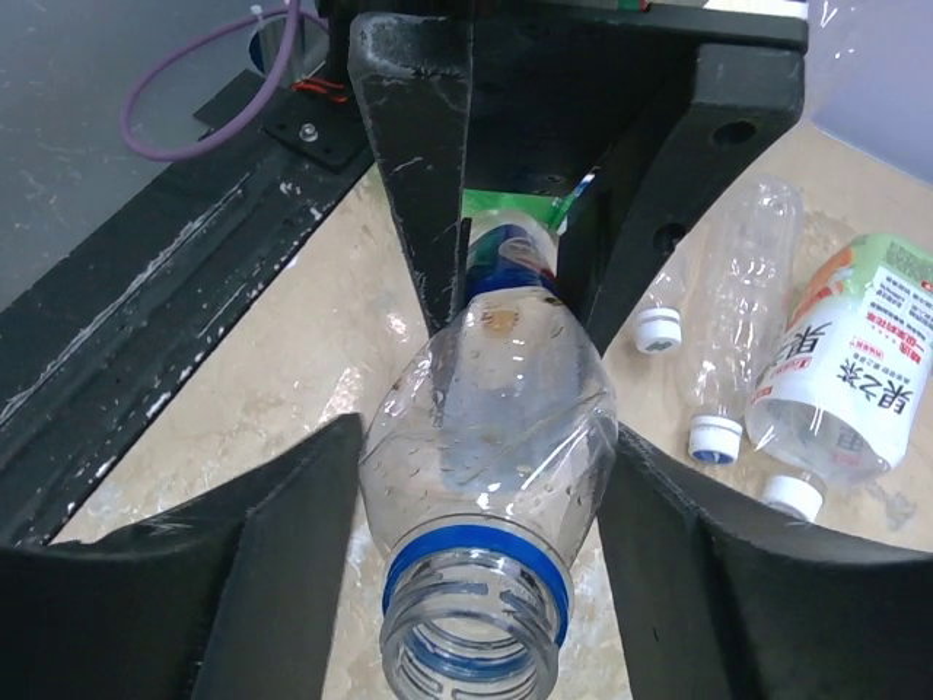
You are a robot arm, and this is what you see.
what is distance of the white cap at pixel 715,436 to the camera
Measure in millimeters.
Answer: 358
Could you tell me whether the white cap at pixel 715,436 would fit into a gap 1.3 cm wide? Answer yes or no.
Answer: no
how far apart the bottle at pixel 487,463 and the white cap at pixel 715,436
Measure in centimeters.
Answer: 29.6
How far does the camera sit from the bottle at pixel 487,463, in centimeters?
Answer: 10.3
